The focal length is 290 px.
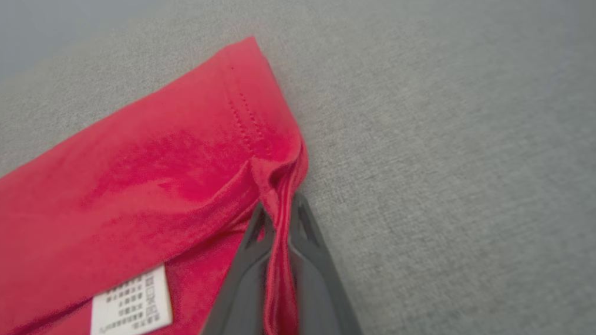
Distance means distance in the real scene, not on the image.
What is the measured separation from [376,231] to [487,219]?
32 mm

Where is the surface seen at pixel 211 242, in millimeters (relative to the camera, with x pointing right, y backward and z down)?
(-29, -94, 25)

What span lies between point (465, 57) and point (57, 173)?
18.0cm

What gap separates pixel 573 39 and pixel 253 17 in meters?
0.16

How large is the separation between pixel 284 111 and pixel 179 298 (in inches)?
2.89

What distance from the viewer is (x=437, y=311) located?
0.08 m

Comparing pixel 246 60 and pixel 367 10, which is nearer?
pixel 246 60

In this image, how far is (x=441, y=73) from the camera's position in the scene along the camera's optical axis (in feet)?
0.40

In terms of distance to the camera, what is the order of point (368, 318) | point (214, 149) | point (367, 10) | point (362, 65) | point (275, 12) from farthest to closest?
point (275, 12)
point (367, 10)
point (362, 65)
point (214, 149)
point (368, 318)

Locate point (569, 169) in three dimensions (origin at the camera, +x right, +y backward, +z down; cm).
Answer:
(8.3, -9.2, 0.1)

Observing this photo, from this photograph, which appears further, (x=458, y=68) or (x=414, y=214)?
(x=458, y=68)

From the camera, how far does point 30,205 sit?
116mm

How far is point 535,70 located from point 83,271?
0.18 m

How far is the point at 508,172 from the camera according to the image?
9.5 centimetres

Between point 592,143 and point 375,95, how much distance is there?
71 mm

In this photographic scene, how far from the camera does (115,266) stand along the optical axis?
0.295 feet

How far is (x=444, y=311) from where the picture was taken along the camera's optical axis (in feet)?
0.26

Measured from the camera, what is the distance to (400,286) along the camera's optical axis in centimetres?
8.4

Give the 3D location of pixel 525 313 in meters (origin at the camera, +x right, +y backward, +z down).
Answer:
(0.059, -0.076, 0.038)

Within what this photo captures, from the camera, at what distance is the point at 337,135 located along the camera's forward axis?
11.6 centimetres

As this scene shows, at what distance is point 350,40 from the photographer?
0.15m

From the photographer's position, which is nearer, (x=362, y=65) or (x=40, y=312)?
(x=40, y=312)

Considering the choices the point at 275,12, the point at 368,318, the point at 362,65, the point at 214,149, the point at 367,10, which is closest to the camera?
the point at 368,318
